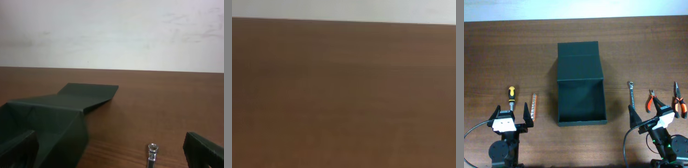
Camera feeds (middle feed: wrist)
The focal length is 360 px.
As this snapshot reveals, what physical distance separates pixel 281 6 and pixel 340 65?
21.2 cm

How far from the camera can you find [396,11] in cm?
61.4

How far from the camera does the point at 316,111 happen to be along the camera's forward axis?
429mm

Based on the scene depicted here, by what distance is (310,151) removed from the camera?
0.37 m

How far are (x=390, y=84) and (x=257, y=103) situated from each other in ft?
0.52

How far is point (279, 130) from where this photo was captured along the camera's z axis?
411 millimetres

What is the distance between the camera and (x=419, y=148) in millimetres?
353

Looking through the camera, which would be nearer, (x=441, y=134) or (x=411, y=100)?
(x=441, y=134)

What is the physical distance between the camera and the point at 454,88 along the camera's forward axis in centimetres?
43.5

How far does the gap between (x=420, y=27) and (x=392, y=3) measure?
0.06 m

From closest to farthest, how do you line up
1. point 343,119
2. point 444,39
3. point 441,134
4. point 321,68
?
point 441,134, point 343,119, point 321,68, point 444,39

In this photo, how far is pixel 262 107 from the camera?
45.2 centimetres

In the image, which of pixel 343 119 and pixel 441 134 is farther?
pixel 343 119

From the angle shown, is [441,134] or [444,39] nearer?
[441,134]

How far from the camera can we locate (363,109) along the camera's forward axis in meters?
0.42

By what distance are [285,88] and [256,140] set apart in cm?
9.9

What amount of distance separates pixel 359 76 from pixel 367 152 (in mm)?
146

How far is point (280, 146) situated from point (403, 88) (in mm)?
160

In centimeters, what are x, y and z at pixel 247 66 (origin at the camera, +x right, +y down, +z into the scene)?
(-12.7, -2.5, 54.2)

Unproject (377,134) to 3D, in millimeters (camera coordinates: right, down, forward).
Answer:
(36, 53, 380)

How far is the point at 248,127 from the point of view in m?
0.42

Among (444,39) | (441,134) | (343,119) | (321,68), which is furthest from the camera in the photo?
(444,39)

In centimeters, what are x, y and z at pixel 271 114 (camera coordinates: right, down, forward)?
(-7.8, 3.4, 43.7)
